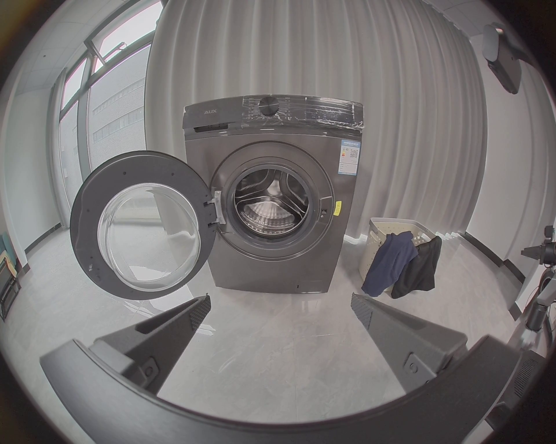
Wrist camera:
Operator: Range to point (382, 143)? A rough figure will do. Tell me briefly.
Robot: Its depth is about 33 in.
Operator: Measure how far point (162, 128) and point (185, 258) are from each other. A rough figure will do. Tell me briefly.
Robot: Close to 40 in.
Operator: What distance separates point (309, 331) from point (211, 263)? A rough figure will do. Tell me briefly.
Robot: I'd say 21 in.
